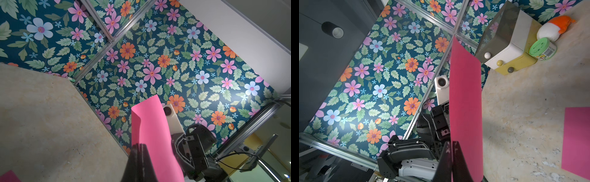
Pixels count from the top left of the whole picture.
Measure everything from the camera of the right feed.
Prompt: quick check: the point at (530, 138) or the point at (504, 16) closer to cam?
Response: point at (530, 138)

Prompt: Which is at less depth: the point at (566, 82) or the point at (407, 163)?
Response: point at (566, 82)

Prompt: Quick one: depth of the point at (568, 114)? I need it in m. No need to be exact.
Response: 0.27

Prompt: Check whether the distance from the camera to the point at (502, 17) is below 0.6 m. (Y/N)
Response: Y

